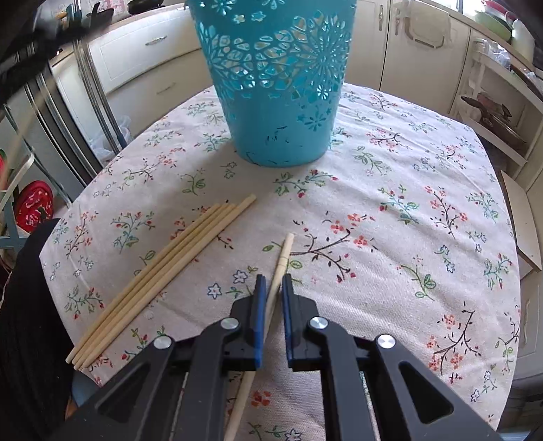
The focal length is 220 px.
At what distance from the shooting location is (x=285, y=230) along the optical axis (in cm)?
15.0

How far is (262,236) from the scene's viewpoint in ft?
0.486

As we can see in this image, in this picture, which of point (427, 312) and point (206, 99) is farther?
point (206, 99)

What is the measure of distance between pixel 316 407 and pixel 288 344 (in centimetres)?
5.5

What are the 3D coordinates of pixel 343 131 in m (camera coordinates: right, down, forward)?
(0.081, -0.101, 0.221)

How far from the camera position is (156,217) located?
0.165m

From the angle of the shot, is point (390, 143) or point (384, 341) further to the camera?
point (390, 143)

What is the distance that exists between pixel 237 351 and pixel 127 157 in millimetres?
273

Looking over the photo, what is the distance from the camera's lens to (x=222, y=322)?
0.078 metres

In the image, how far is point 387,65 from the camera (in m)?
0.693

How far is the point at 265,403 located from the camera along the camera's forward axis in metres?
0.083

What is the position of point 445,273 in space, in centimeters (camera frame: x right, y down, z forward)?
(12.6, 3.7, 11.6)

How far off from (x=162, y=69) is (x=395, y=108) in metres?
1.255

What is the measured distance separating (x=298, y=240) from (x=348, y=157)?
10.5cm

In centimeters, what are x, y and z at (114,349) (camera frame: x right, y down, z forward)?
(-10.8, 8.6, 9.8)

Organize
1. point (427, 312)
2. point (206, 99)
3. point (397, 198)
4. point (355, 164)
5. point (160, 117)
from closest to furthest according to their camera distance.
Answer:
1. point (427, 312)
2. point (397, 198)
3. point (355, 164)
4. point (206, 99)
5. point (160, 117)

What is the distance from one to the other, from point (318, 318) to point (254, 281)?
58 millimetres

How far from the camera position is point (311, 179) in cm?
17.9

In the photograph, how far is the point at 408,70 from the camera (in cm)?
64.6

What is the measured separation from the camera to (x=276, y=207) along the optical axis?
16.3 centimetres

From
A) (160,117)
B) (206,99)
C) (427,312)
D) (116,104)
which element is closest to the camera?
(427,312)

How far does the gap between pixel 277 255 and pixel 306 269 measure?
0.069ft

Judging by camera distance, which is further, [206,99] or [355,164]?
[206,99]
